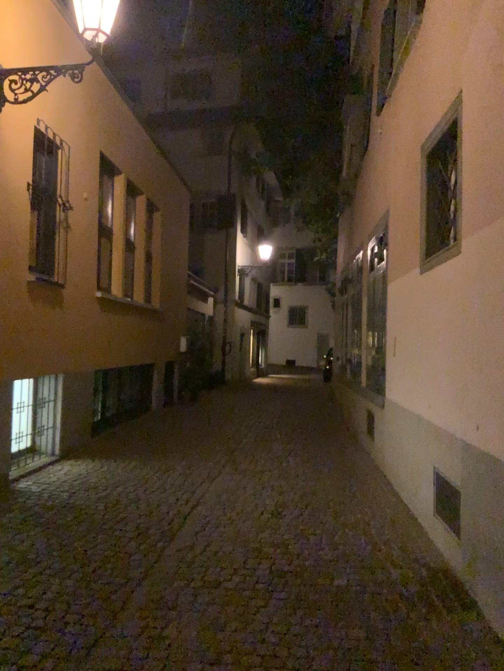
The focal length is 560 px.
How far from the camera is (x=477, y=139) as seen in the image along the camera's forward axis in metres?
3.43

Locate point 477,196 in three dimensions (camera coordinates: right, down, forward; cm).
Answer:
(138, -80, 341)

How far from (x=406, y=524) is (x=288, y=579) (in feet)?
4.80

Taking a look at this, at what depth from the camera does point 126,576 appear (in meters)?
3.56

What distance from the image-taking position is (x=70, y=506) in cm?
481

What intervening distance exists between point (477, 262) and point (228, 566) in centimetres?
251

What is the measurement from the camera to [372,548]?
407cm

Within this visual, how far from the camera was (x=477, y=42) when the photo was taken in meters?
3.40

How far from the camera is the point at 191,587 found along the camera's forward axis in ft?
11.3

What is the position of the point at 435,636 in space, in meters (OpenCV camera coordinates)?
(0.94, 1.57, 2.86)

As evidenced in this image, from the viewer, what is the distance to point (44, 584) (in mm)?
3389

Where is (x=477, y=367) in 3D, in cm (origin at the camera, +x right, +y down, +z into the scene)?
(131, 22, 326)

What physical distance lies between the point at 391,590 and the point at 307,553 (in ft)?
2.41

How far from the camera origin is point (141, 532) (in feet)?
14.2

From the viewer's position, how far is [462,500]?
3.55 meters
